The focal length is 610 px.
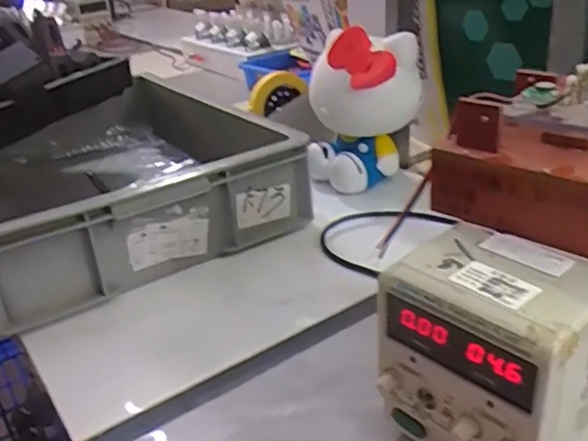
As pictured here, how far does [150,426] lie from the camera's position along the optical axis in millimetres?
509

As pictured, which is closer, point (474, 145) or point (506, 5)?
point (474, 145)

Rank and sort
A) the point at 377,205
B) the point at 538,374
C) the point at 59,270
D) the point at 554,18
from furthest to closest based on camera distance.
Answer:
the point at 377,205, the point at 554,18, the point at 59,270, the point at 538,374

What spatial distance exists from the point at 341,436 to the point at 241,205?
0.337m

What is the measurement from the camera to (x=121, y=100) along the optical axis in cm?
115.7

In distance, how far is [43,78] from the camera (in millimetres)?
887

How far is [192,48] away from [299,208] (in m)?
1.190

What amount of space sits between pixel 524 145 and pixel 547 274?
0.108 m

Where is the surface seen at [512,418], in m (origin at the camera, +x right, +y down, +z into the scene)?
(0.135, 0.122, 0.374)

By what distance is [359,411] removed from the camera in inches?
19.77

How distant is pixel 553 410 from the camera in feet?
1.177

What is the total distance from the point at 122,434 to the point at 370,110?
21.09 inches

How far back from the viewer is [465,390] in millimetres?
397

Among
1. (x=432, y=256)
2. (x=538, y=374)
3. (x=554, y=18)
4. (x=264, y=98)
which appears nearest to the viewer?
(x=538, y=374)

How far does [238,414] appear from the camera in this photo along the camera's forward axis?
50.6cm

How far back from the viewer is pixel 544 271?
0.395 metres

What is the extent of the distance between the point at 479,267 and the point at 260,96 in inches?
28.31

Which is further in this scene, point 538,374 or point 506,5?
point 506,5

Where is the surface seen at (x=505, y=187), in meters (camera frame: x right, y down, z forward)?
(0.152, -0.024, 0.436)

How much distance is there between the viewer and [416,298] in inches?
15.49

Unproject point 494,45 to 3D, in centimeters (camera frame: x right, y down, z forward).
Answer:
(26.3, -23.0, 79.8)

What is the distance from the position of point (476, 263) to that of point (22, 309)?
17.82 inches

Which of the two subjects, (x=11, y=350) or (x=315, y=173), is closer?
(x=315, y=173)
